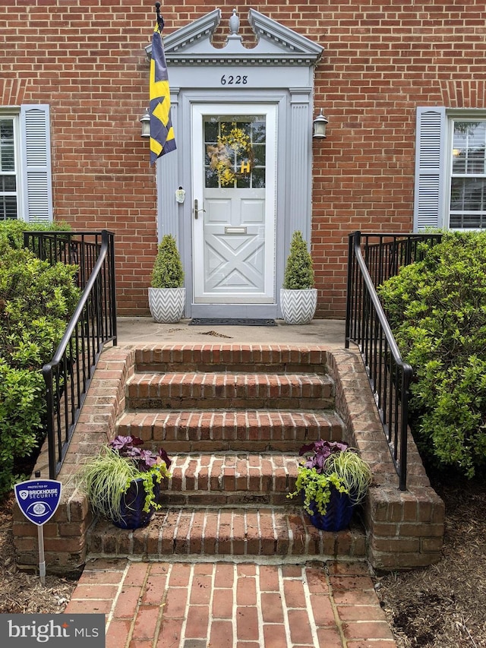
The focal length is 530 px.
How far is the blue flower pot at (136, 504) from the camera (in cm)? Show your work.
Opposite edges: (142, 480), (125, 529)
Physical span ≈ 27.5 cm
Span in pixels = √((142 - 125)² + (529 - 480)²) = 52 px
Depth = focal length × physical span / span in pixels = 530 × 27.5 / 52 = 280.3 cm
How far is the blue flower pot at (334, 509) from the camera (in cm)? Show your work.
Opposite edges: (312, 507), (355, 507)
Physical span ≈ 22.8 cm
Span in pixels = 355 - 312 = 43 px
Depth = focal length × physical span / span in pixels = 530 × 22.8 / 43 = 281.0 cm
